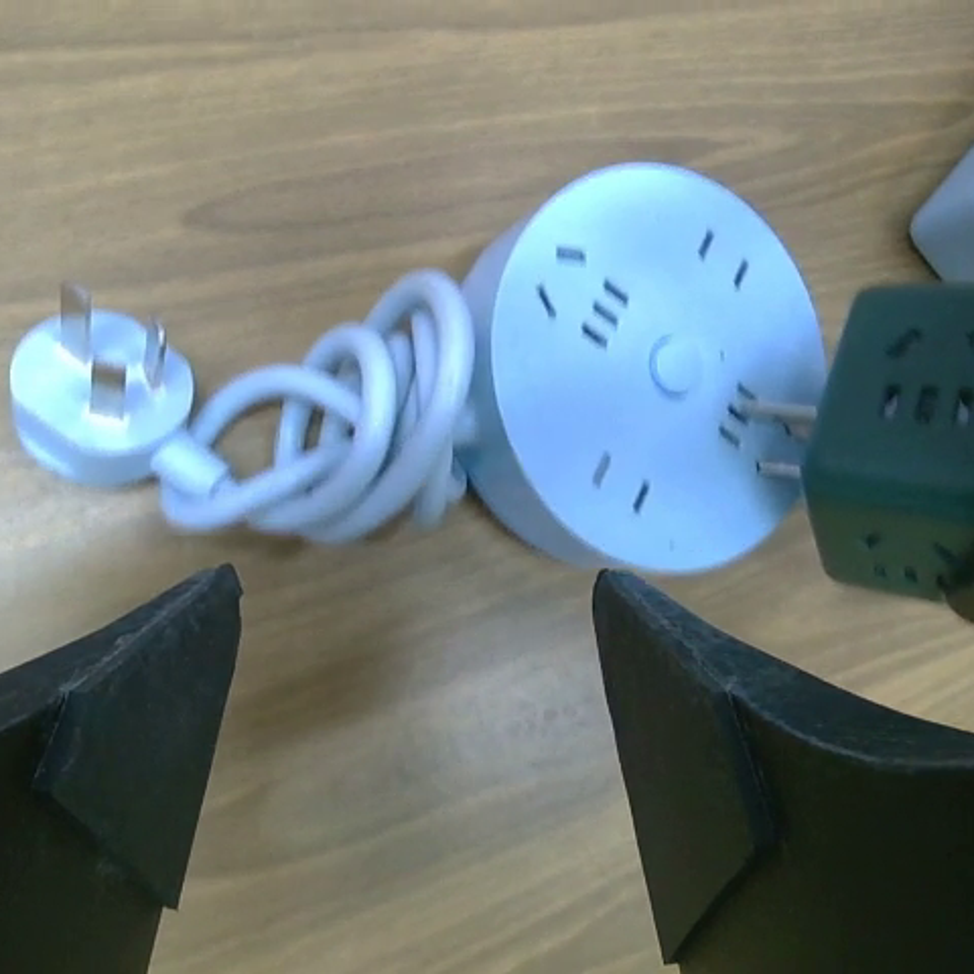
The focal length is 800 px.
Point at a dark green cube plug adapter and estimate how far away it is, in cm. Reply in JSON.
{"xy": [944, 475], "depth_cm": 14.7}
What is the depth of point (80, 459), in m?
0.165
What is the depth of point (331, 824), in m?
0.198
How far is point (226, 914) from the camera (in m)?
0.190
